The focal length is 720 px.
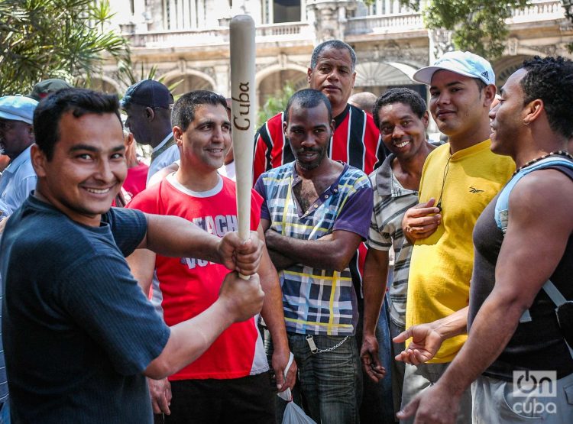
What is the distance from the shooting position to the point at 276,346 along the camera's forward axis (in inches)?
138

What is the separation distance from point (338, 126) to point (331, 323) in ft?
4.35

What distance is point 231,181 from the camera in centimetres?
363

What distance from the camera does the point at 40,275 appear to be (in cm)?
191

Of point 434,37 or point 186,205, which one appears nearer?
point 186,205

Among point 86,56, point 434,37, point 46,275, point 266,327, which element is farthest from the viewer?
point 434,37

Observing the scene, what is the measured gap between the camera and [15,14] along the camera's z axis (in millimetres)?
10594

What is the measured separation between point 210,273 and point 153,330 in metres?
1.29

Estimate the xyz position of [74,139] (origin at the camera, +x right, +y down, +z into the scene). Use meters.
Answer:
(-0.60, -0.21, 2.05)

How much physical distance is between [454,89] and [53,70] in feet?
30.5

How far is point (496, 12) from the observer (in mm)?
16719

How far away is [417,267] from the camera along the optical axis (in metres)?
3.27

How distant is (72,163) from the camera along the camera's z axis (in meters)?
2.05

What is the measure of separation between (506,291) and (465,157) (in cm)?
111

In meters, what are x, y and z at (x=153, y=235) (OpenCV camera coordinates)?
(-0.45, 0.08, 2.46)

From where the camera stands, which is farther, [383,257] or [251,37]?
[383,257]

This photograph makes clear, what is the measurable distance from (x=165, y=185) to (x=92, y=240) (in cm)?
147

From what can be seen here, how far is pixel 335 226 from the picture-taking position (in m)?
3.71

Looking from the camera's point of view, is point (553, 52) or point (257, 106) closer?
point (553, 52)

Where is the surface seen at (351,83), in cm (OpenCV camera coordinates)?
(42, -83, 467)

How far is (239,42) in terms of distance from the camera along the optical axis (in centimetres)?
200

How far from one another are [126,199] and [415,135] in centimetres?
185

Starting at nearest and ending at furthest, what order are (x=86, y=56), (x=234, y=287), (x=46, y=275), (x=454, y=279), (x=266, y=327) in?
(x=46, y=275)
(x=234, y=287)
(x=454, y=279)
(x=266, y=327)
(x=86, y=56)
